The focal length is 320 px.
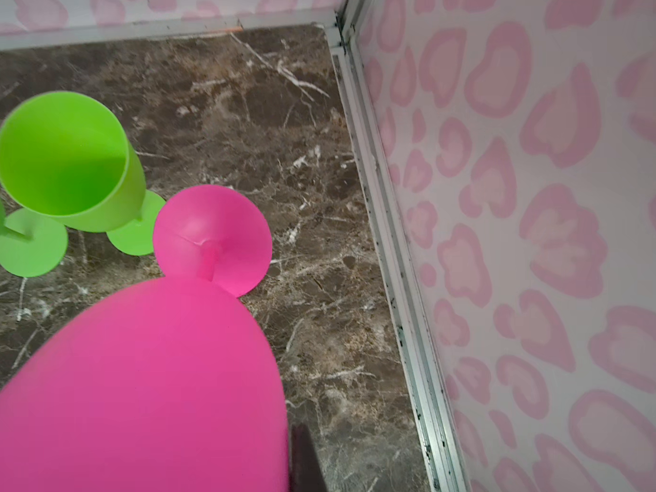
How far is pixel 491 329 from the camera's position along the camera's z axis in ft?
1.24

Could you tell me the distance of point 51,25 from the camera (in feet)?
1.23

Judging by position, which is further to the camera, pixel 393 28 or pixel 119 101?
pixel 393 28

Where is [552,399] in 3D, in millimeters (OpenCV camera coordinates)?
(207, 136, 325)

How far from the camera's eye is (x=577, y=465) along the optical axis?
31.2 centimetres

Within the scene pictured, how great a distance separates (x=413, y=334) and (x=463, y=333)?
6.9 cm

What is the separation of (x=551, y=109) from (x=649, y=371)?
0.636ft

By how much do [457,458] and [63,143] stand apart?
554mm

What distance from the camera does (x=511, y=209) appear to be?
0.33m

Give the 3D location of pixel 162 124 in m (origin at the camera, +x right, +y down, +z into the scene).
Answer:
(-0.206, -0.140, 0.378)

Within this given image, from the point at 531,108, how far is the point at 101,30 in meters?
0.49

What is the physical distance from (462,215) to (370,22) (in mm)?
303

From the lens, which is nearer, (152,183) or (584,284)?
(584,284)

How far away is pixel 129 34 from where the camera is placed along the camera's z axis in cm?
39.4

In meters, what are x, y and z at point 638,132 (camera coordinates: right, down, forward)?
(0.198, -0.068, 0.241)

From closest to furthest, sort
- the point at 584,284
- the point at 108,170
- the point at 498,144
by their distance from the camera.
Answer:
the point at 108,170
the point at 584,284
the point at 498,144

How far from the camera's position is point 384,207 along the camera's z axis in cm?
49.0

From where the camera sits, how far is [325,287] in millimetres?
394

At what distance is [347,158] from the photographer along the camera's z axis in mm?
435

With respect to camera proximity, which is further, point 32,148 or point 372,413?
point 372,413

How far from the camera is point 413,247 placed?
1.593ft

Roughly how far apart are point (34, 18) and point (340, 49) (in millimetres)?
400

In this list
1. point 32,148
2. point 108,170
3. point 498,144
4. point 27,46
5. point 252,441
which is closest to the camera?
point 252,441
